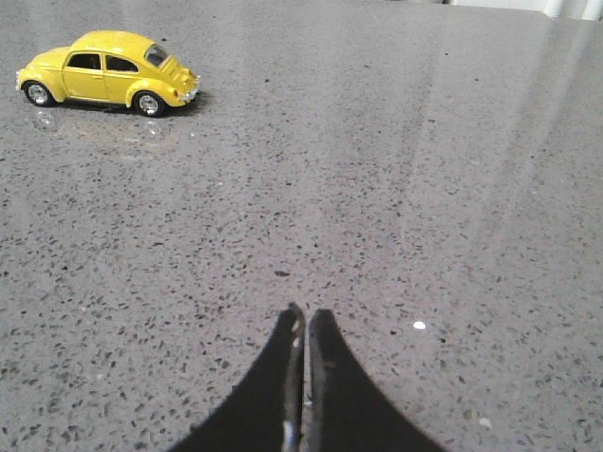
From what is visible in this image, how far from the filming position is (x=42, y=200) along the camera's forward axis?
0.727ft

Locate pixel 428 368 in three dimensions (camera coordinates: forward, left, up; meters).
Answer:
(0.162, -0.044, -0.049)

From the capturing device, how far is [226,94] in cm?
32.9

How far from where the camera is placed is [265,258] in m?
0.199

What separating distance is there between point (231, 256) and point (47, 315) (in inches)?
2.76

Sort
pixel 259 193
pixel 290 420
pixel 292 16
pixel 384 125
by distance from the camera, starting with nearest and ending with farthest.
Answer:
1. pixel 290 420
2. pixel 259 193
3. pixel 384 125
4. pixel 292 16

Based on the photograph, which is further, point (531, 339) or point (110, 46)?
point (110, 46)

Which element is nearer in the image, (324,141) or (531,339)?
(531,339)

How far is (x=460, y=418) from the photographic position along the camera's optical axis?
0.486ft

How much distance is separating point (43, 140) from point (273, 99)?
0.481 feet

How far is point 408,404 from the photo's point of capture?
15.1 cm

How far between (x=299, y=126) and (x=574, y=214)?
164mm

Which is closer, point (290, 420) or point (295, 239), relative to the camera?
point (290, 420)

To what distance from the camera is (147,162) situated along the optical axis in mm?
253

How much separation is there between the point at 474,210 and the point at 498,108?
0.139 meters

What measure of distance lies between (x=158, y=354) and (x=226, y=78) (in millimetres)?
248

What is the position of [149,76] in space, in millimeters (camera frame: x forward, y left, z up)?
(283, 92, 91)

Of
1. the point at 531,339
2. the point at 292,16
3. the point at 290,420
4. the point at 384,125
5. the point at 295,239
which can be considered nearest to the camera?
the point at 290,420

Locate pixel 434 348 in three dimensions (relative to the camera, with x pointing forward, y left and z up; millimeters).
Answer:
(168, -48, -44)

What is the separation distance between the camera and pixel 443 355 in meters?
0.166

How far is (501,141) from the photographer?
299 millimetres

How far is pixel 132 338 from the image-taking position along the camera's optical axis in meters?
0.164

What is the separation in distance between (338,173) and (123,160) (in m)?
0.117
